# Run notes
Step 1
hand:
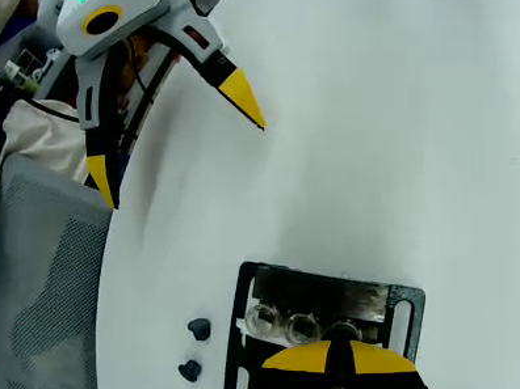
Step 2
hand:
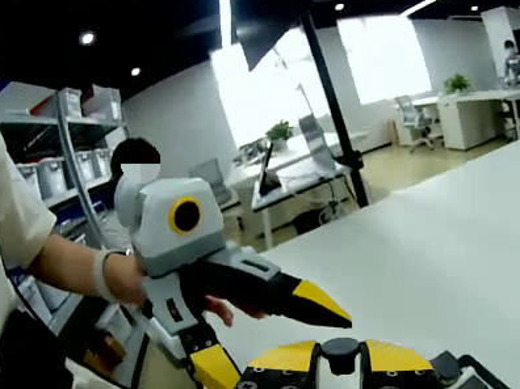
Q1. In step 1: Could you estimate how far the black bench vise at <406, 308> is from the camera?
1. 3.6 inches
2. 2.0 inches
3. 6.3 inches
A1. 3.

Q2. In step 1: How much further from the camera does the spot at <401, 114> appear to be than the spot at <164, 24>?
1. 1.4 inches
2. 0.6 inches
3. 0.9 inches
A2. 1.

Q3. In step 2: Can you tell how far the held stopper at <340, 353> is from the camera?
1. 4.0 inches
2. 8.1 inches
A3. 1.

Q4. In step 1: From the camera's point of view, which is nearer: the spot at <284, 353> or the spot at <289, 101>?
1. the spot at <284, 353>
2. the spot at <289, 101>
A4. 1.

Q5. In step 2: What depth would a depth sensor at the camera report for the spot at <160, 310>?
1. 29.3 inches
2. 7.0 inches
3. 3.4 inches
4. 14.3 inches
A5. 2.

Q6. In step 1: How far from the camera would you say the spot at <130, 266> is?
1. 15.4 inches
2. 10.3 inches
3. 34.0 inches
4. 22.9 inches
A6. 2.

